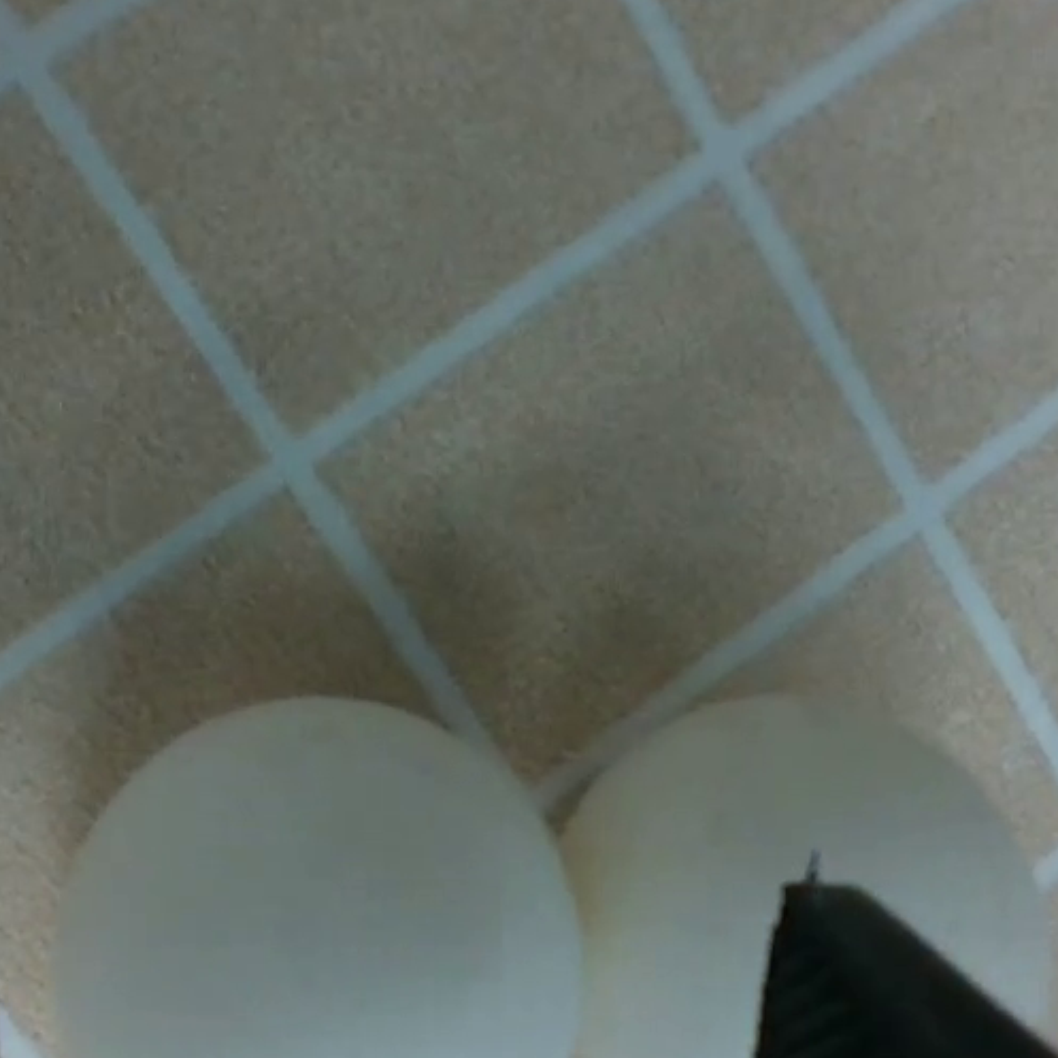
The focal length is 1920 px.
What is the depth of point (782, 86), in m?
0.17
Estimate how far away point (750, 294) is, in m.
0.17
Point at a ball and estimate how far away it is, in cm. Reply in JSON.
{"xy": [318, 918], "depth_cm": 13.1}
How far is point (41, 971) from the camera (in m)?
0.16
